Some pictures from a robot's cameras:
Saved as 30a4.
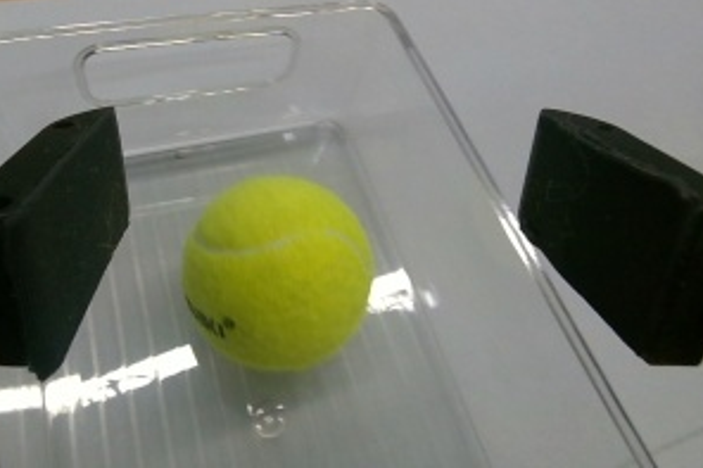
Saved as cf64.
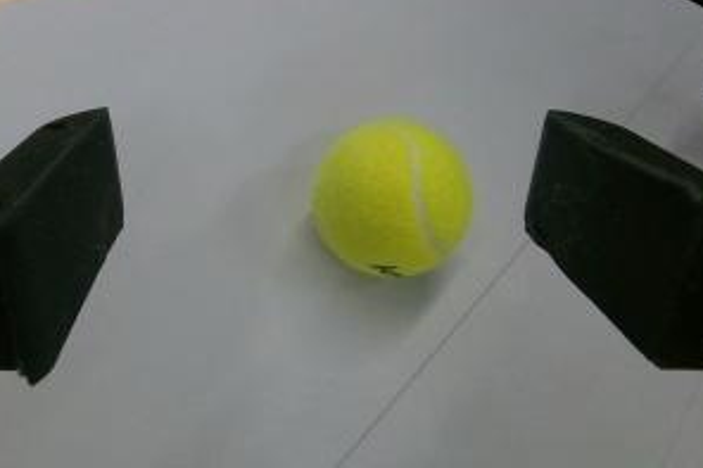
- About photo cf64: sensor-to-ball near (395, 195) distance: 19 cm
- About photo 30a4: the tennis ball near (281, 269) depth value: 15 cm
